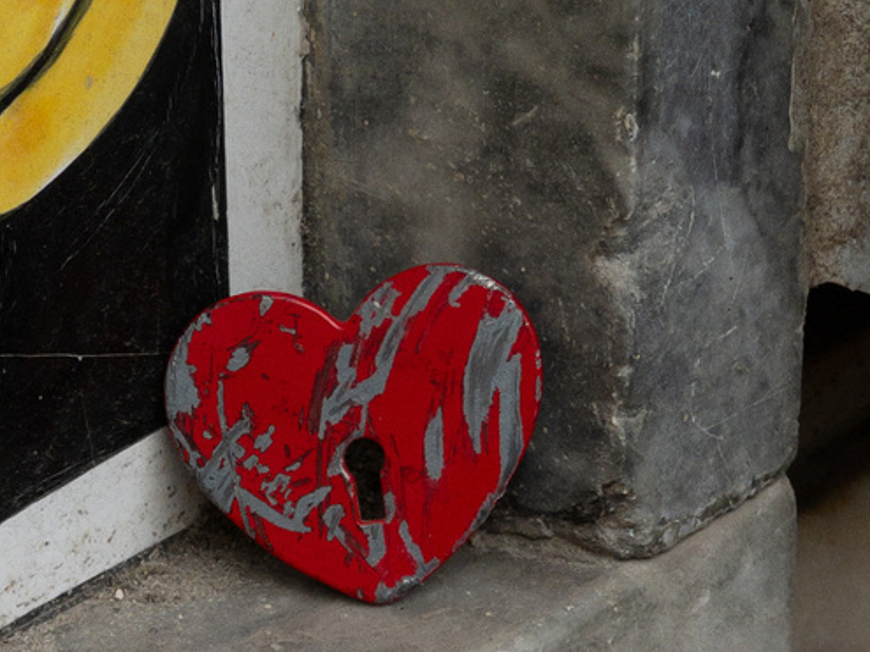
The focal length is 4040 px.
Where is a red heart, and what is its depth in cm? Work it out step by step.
Location: (361, 422)
Edges: (181, 450), (538, 394)
Size in the image = sqrt((538 - 181)^2 + (450 - 394)^2) = 361 px
Real size: about 6.3 cm
Depth = focal length * real size / size in the image = 4040 * 6.3 / 361 = 70.5 cm
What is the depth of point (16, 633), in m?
0.707
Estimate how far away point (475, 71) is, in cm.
71.4
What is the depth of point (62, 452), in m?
0.707
